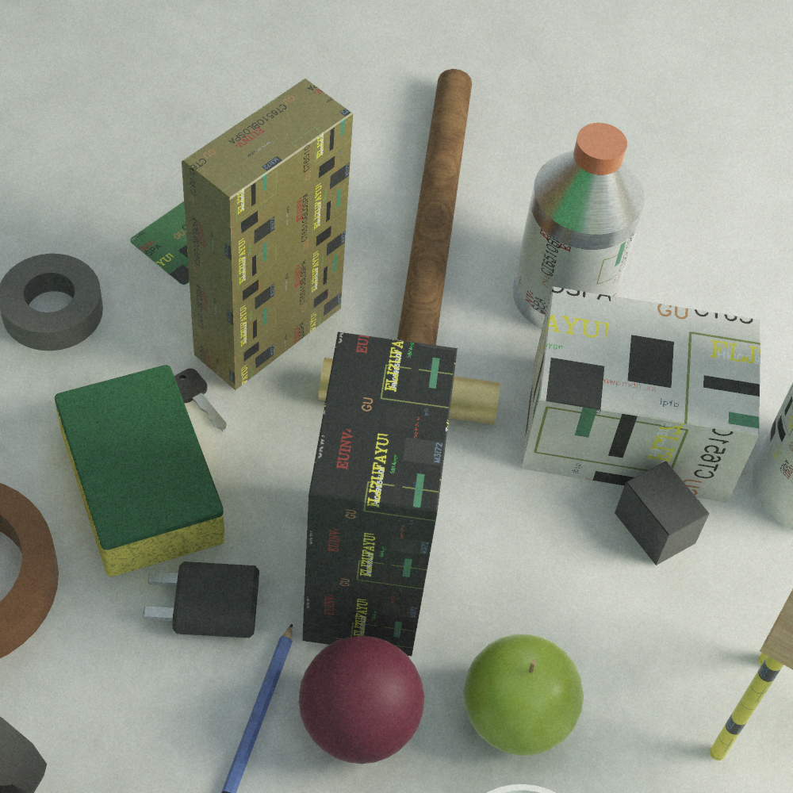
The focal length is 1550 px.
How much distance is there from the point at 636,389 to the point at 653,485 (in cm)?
5.8

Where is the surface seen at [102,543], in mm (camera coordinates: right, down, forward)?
(-163, 82, 861)

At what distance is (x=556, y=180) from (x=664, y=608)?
26.3 cm

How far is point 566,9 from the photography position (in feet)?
3.919

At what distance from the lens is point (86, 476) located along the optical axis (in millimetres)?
884

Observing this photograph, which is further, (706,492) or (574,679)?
(706,492)

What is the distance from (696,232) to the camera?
42.25 inches

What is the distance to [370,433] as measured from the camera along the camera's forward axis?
0.766 m

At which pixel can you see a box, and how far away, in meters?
(643, 392), 0.898 meters

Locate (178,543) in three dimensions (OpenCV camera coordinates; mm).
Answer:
(-125, 84, 887)

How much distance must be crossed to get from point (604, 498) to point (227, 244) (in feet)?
0.913

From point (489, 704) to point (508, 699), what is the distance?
0.011 m

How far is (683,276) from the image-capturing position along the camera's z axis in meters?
1.050

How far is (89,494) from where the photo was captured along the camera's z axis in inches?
34.55

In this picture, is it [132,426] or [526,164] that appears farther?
[526,164]

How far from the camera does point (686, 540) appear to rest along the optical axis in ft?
3.004

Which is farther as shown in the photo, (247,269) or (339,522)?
(247,269)

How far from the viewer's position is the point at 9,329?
3.205 feet

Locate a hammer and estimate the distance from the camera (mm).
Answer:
(436, 245), 1018 mm
